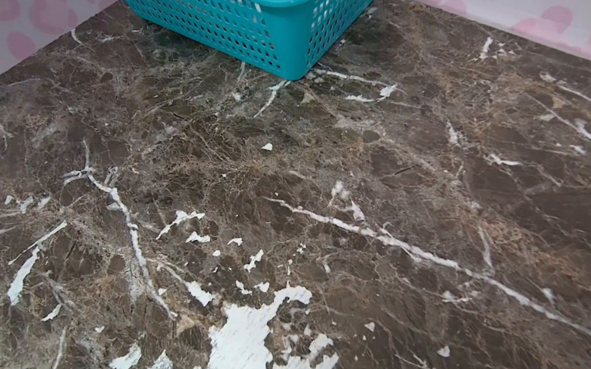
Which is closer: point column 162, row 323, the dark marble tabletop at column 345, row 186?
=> Point column 162, row 323.
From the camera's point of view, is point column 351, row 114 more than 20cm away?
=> Yes.
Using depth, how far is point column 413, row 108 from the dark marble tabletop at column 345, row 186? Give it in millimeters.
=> 115mm.
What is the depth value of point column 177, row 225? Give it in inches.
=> 11.9in.
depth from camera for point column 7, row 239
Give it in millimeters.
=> 313mm.
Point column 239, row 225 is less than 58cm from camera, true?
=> Yes.
